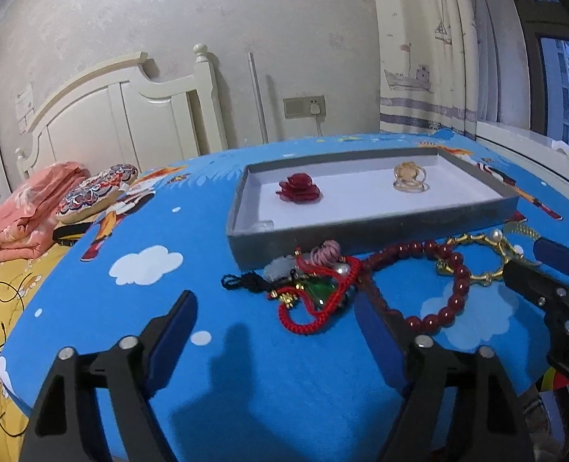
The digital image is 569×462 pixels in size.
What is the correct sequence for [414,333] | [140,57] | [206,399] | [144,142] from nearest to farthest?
[414,333], [206,399], [140,57], [144,142]

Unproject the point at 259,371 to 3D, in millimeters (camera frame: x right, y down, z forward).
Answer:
(-13, 73, 110)

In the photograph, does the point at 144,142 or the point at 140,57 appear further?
the point at 144,142

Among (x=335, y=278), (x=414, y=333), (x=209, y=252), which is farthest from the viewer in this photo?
(x=209, y=252)

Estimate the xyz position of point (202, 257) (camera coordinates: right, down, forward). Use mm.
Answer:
(-71, 23, 202)

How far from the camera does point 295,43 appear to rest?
2.563 ft

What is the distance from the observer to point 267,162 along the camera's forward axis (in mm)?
308

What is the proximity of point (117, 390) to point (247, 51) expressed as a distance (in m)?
1.089

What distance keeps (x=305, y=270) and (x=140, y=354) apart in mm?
108

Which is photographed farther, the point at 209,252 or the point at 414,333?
the point at 209,252

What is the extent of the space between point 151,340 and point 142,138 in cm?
113.4

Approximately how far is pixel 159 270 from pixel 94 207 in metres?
0.657

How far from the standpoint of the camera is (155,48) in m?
0.733

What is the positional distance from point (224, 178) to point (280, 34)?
821mm

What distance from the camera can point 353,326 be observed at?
0.417ft

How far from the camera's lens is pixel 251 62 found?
29.73 inches

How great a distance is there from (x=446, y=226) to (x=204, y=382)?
0.206 m

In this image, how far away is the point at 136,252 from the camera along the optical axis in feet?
0.737

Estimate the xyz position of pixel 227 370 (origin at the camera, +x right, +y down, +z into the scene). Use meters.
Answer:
(-0.030, 0.075, 0.112)

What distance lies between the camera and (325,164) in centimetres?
31.1

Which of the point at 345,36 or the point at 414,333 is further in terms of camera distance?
the point at 345,36

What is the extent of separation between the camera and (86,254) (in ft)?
0.769

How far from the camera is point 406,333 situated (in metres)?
0.074
